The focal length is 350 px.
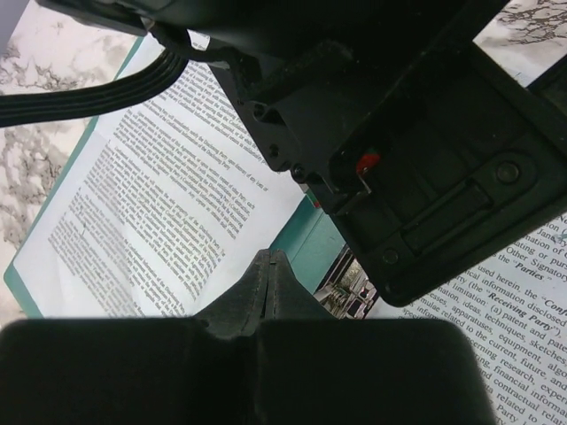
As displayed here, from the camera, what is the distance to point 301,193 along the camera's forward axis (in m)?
0.203

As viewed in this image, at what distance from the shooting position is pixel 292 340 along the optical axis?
1.28 inches

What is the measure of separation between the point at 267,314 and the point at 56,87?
371 millimetres

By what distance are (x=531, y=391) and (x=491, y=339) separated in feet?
0.076

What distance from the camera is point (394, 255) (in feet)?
0.262

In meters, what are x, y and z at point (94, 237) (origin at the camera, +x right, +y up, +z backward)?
(-0.150, -0.018, -0.270)

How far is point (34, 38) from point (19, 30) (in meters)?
0.038

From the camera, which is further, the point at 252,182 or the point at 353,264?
the point at 252,182

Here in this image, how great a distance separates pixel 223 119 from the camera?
0.785 feet

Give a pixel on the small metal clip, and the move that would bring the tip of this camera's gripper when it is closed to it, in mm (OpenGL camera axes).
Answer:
(354,288), offset (41, -17, -26)

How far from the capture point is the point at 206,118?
0.806ft

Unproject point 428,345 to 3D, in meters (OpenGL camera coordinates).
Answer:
(0.013, -0.012, -0.032)

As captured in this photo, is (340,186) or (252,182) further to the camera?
(252,182)

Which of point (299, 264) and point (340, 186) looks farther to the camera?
point (299, 264)

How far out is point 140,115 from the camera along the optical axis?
27.6 centimetres

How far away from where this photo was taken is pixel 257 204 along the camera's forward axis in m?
0.213

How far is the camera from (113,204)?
268mm

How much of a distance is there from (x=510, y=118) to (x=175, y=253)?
0.209 m
